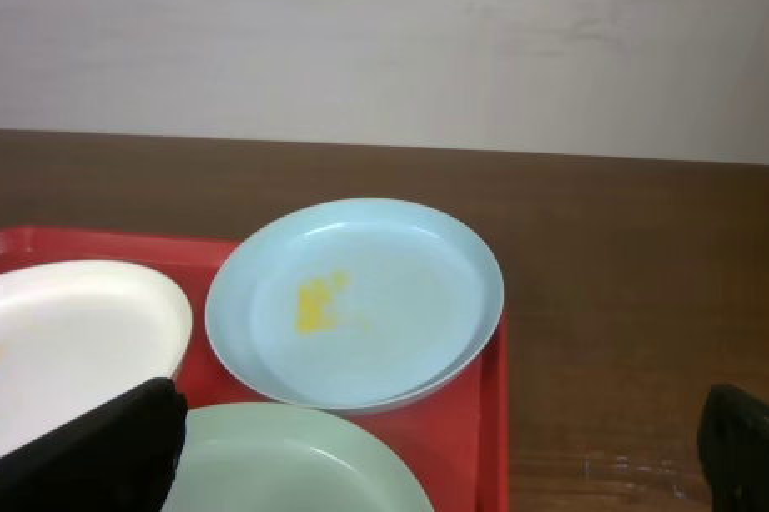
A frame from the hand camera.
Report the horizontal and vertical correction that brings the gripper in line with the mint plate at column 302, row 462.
Left: 66 mm; down: 147 mm.
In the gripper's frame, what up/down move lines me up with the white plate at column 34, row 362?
Down: 142 mm.
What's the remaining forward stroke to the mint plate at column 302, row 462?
113 mm.
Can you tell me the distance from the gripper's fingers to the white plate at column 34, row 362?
329 mm.
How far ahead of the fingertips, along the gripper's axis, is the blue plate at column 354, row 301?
231 mm.
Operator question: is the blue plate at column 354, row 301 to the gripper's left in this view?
Yes.
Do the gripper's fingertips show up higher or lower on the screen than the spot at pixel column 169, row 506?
Higher.
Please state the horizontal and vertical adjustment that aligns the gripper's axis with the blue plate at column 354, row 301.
Left: 58 mm; down: 134 mm.
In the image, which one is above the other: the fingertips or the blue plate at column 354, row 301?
The blue plate at column 354, row 301.
